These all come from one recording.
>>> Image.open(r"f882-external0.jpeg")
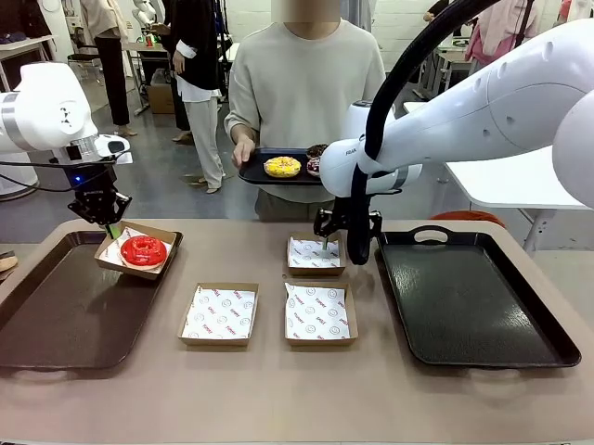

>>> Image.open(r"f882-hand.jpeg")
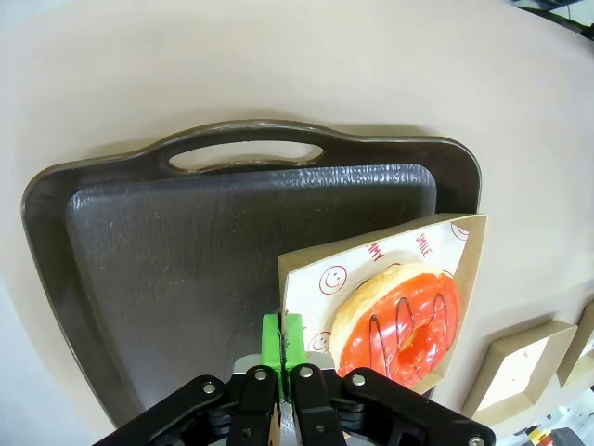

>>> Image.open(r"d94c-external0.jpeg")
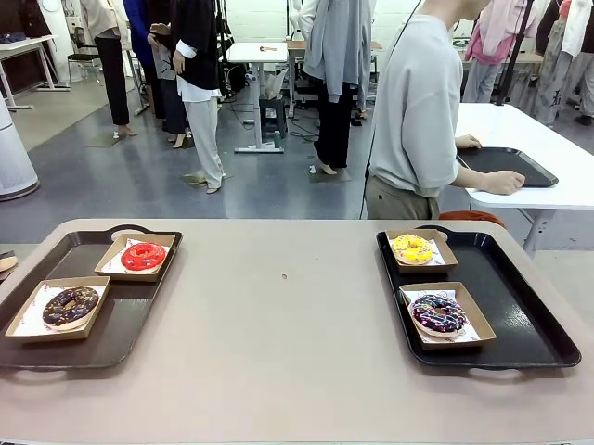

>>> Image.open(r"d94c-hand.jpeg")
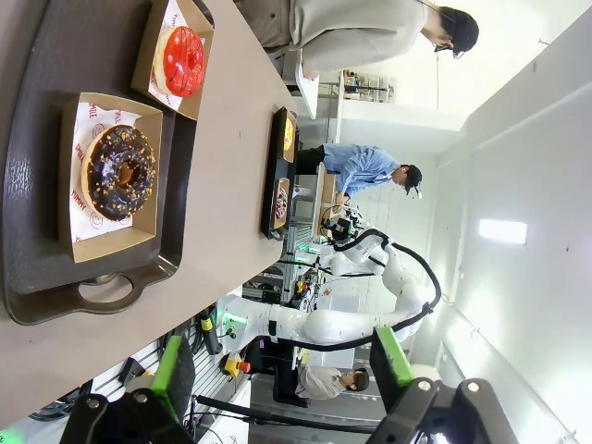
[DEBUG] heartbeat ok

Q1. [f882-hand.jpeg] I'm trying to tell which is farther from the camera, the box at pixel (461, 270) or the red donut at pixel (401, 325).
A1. box

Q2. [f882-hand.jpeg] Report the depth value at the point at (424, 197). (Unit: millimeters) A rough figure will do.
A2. 220

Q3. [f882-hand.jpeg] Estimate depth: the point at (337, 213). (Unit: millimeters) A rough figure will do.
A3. 216

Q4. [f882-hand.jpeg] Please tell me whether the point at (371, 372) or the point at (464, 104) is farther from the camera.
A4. point at (464, 104)

